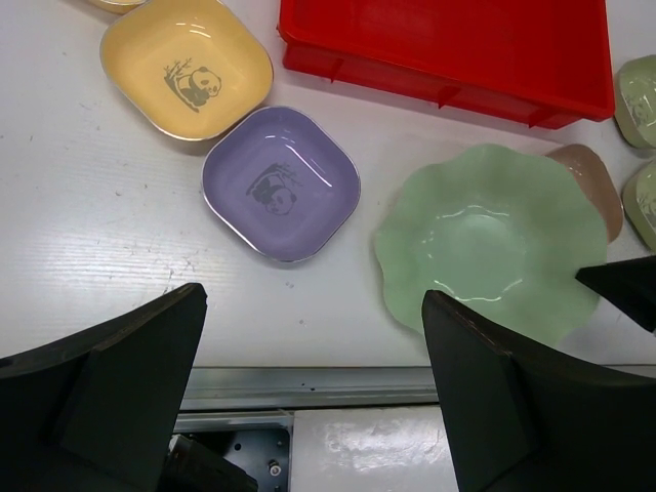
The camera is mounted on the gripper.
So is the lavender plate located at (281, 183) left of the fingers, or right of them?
left
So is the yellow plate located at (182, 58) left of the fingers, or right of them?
left
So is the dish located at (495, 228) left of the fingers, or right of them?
right
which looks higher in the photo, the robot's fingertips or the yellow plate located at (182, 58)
the yellow plate located at (182, 58)
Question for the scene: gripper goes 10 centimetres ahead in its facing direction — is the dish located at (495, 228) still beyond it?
yes
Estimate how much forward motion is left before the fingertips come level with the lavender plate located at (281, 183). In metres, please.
0.248 metres
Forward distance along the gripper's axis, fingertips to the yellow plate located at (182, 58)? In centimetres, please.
34.0 centimetres
